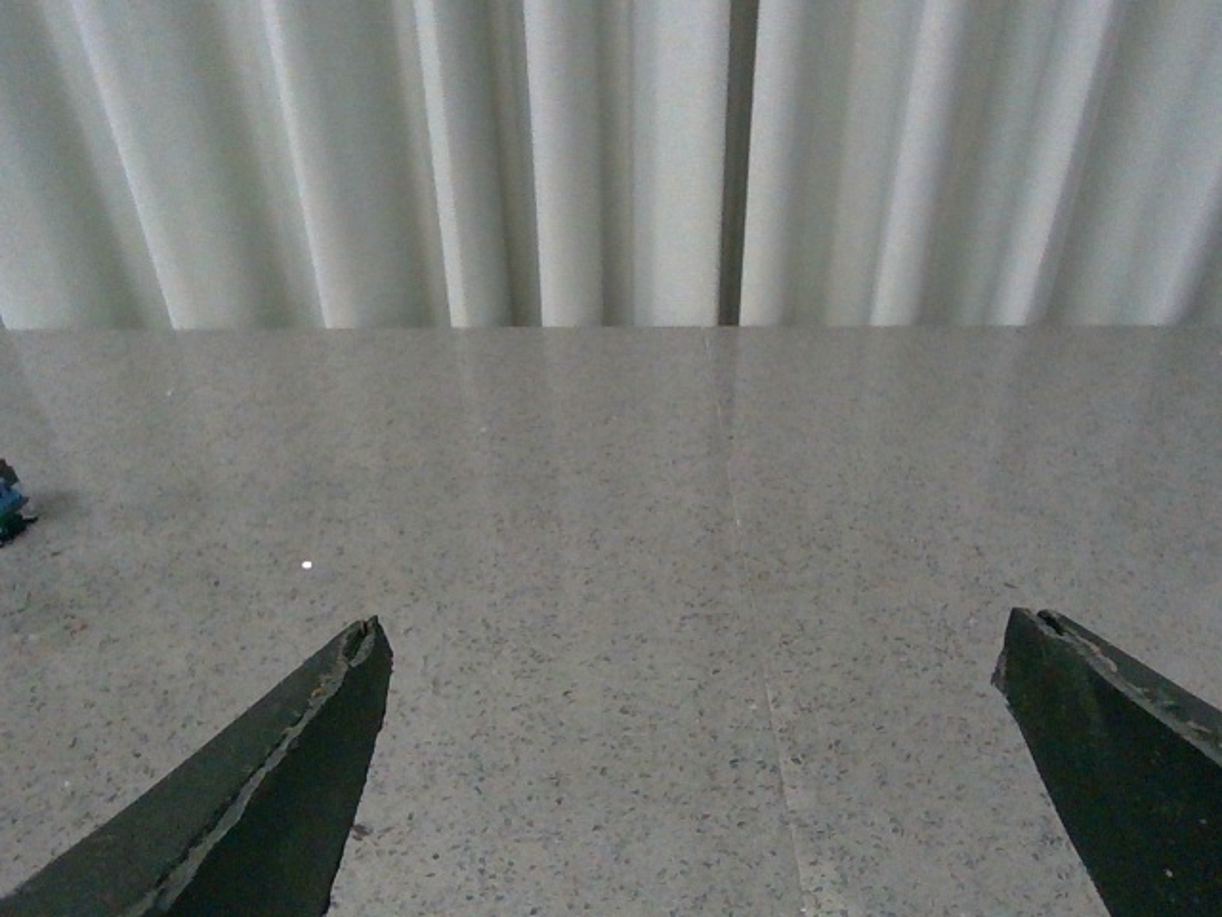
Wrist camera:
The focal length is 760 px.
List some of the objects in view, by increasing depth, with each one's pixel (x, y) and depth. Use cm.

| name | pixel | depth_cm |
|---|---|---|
| dark blue object | [14, 522] | 41.1 |
| white curtain | [186, 163] | 64.9 |

